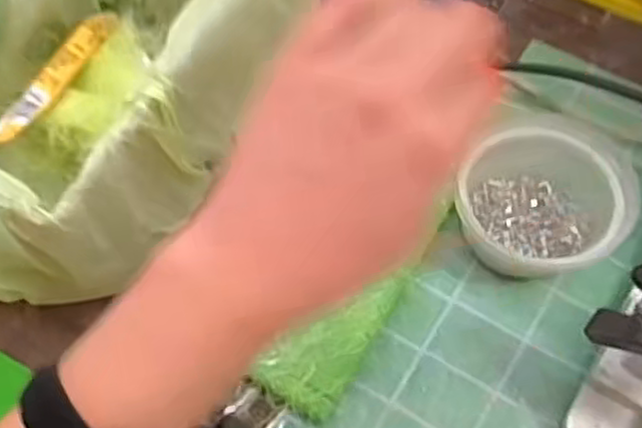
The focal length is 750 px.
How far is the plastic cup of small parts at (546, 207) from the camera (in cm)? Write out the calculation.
Edge pixels: (453, 196), (639, 196)
Actual size ~ 10.9 cm
Size in the image = 639 - 453 = 186 px
Distance from the camera = focal length * actual size / size in the image = 750 * 10.9 / 186 = 44.0 cm
